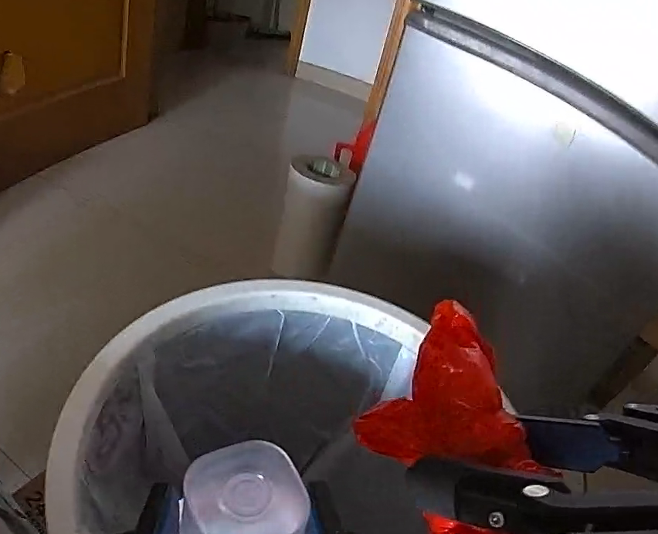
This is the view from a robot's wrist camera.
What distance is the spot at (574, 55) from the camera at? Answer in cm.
about 48.6 cm
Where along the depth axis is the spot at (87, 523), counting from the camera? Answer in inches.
about 6.1 in
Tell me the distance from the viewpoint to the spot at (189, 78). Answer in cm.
about 204.6 cm
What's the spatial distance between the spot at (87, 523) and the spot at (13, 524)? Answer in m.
about 0.032 m
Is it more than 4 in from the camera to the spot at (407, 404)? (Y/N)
Y
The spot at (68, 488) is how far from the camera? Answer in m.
about 0.149 m
